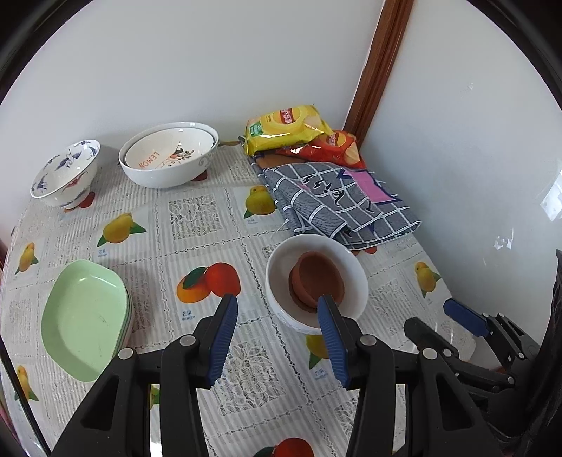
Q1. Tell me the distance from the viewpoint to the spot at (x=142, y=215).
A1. 11.7 inches

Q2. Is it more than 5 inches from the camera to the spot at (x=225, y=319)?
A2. No

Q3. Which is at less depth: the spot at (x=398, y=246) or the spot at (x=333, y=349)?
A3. The spot at (x=333, y=349)

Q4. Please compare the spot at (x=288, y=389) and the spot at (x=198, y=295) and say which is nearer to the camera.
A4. The spot at (x=288, y=389)

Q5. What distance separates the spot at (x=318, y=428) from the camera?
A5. 7.0 inches

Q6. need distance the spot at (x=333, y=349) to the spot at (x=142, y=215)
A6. 13.3 inches

